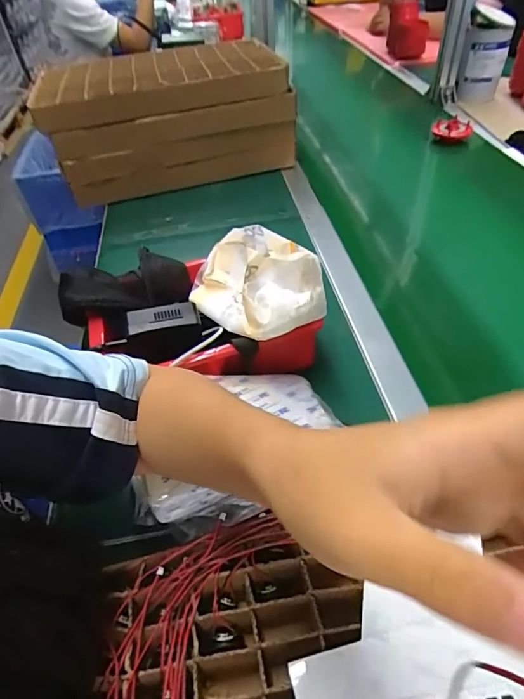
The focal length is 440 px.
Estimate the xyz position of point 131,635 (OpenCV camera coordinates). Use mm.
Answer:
(-89, 195, 301)

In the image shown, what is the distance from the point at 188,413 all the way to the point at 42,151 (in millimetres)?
1750

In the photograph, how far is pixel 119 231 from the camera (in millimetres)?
766

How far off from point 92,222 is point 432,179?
1.068 meters

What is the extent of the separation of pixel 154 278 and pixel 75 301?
95 millimetres

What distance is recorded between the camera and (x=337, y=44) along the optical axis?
163.1 centimetres

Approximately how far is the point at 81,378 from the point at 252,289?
20.7cm

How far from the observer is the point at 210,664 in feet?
0.983

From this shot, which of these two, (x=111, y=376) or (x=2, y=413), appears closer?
(x=2, y=413)

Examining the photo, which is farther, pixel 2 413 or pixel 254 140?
pixel 254 140

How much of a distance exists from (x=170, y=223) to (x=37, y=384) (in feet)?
1.867

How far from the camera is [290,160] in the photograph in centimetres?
86.5

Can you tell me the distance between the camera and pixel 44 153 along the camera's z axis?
64.49 inches

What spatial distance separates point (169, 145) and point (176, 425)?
694mm

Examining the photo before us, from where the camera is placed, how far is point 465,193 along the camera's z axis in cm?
92.7

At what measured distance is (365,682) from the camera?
10.74 inches

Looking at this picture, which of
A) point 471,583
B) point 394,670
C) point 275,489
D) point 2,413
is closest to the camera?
point 471,583

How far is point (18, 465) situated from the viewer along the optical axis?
0.862 feet

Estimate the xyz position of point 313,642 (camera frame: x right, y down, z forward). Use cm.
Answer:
(3.4, 19.4, 29.3)

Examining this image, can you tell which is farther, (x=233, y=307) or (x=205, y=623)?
(x=233, y=307)

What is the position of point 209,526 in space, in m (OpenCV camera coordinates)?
(-0.042, 0.140, 0.348)

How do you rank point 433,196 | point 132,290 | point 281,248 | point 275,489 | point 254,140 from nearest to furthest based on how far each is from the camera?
point 275,489 → point 281,248 → point 132,290 → point 254,140 → point 433,196

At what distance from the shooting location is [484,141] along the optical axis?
0.929 meters
